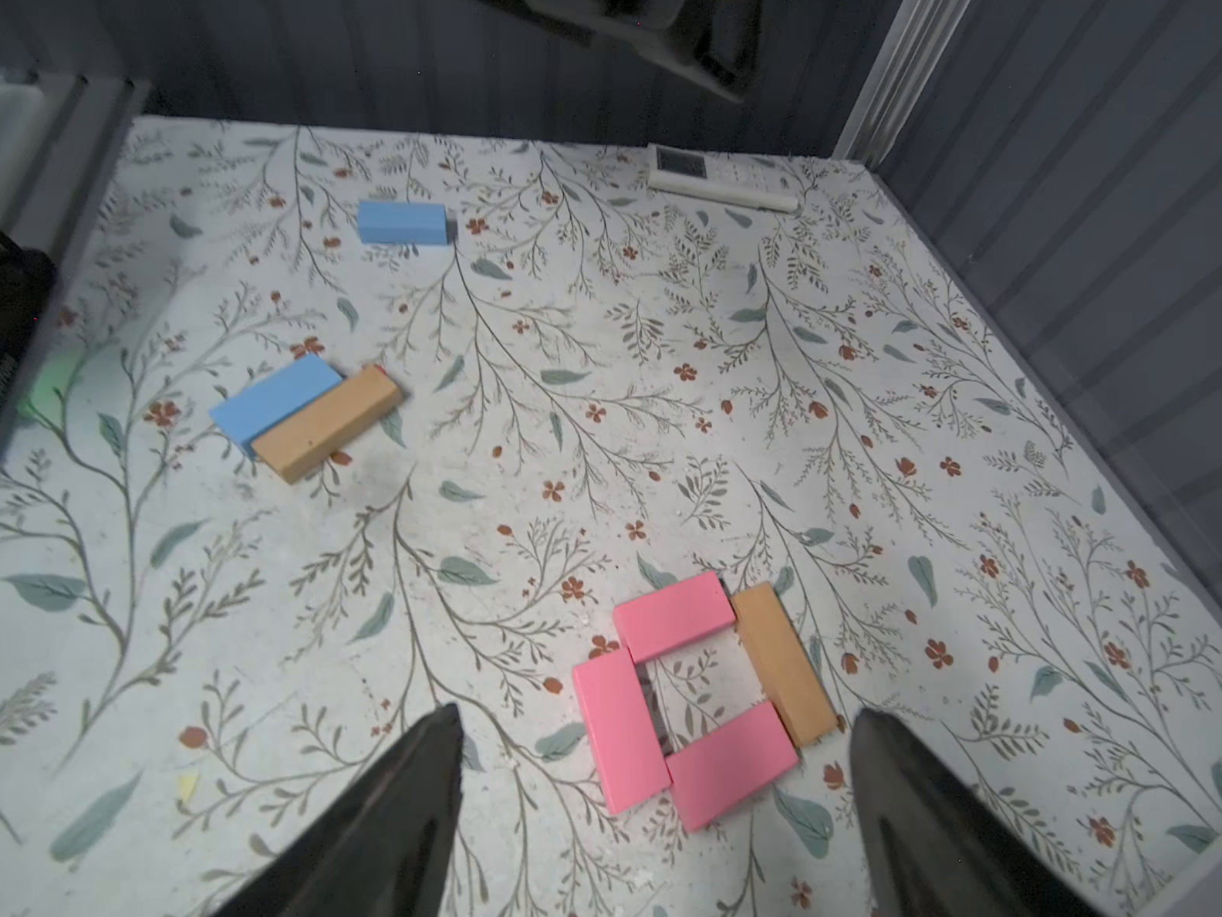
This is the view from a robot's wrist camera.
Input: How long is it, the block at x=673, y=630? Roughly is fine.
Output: 6 cm.
